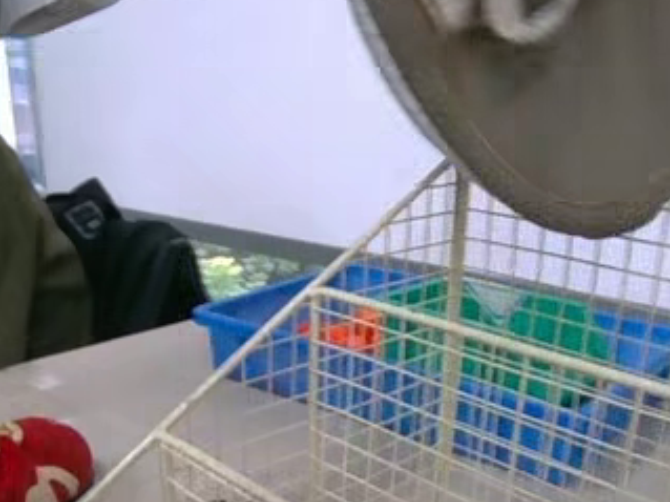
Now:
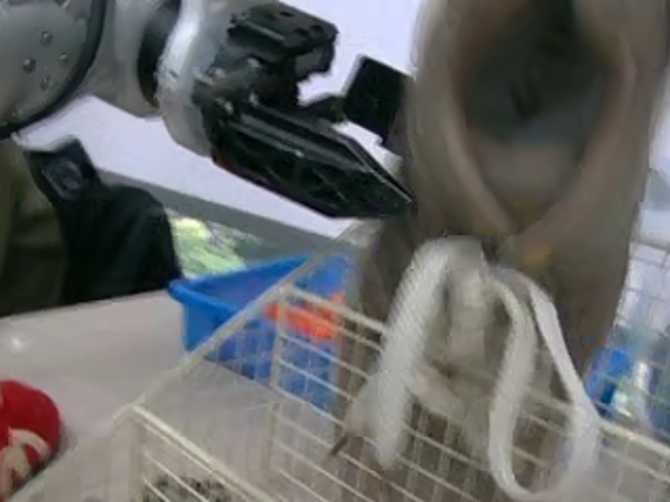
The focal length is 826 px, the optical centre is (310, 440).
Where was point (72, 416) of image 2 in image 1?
[104, 451]
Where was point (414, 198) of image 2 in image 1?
moved
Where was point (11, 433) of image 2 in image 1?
[37, 470]
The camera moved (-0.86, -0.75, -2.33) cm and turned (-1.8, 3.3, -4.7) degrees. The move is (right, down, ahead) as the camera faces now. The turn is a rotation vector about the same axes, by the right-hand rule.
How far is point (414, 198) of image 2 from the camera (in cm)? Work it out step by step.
Match in image 1: it moved, so can't triangulate
Depth ≈ 25.1 cm
